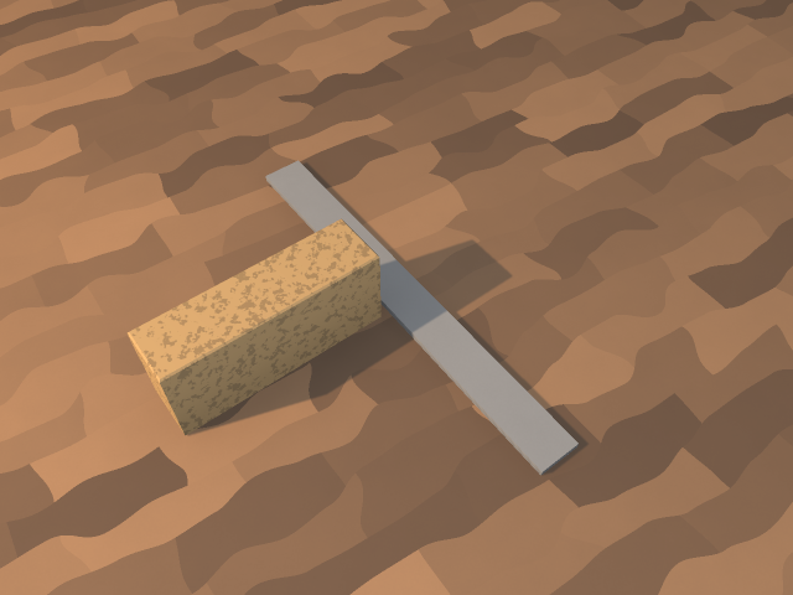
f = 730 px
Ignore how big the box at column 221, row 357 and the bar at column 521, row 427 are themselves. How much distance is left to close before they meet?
Approximately 0.5 cm

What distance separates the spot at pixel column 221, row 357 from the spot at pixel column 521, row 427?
Approximately 12.8 cm

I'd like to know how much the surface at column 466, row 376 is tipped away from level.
Approximately 0°

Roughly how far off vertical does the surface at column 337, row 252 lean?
Approximately 90°

